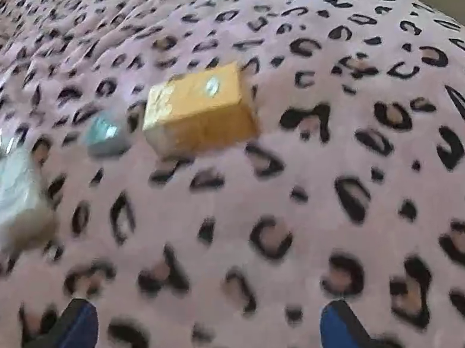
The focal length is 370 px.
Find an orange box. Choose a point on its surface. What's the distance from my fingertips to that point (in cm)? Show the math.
Where the fingertips would meet: at (210, 304), depth ≈ 12.9 cm
Orange box: at (202, 111), depth ≈ 26.2 cm
Ahead = object depth − fingertip depth = 26.2 − 12.9 = 13.3 cm
Right of the fingertips ≈ -0.4 cm
Down from the fingertips ≈ -10.5 cm
Distance = √(ahead² + right² + down²) = √(13.3² + (-0.4)² + (-10.5)²) = 16.9 cm
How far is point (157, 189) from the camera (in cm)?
28.2
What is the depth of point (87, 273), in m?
0.259
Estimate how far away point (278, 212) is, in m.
0.254
